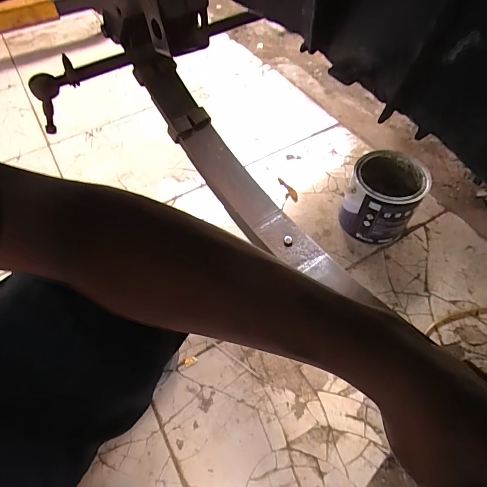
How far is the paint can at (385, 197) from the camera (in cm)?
76.7
